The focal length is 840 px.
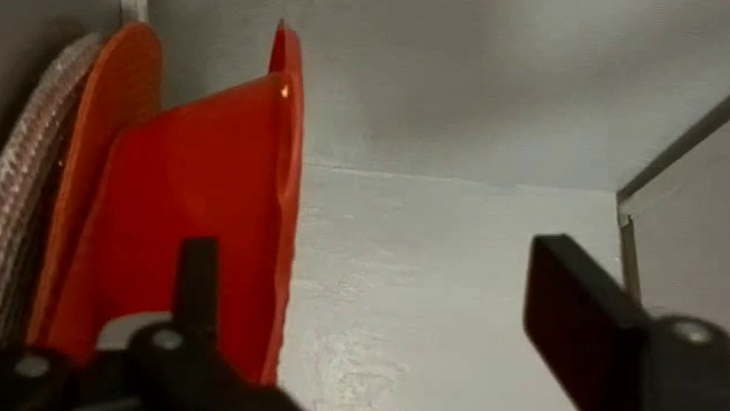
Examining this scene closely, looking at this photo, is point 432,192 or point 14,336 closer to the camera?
point 14,336

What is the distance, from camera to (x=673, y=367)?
0.12 m

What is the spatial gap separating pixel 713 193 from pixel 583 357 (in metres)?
0.49

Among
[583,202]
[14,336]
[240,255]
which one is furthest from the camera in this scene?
[583,202]

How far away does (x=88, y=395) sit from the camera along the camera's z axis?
11.2cm

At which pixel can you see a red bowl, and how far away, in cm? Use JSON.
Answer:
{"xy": [199, 181], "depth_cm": 21.2}

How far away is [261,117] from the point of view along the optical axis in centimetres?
21.7

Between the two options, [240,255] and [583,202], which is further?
[583,202]

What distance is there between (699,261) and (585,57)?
0.18 metres

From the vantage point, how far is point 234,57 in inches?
19.91

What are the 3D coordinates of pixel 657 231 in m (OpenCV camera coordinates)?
(0.212, 0.018, 0.669)

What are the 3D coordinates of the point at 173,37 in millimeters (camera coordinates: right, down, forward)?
(-112, -99, 480)

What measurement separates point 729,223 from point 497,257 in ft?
0.54

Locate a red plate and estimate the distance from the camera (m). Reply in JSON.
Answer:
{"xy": [125, 82], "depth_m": 0.247}

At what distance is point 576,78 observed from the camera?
1.782 ft

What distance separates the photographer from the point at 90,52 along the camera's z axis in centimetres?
22.0

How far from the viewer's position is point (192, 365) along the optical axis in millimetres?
113

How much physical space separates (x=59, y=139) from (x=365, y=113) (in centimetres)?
39.7

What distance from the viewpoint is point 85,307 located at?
7.47 inches
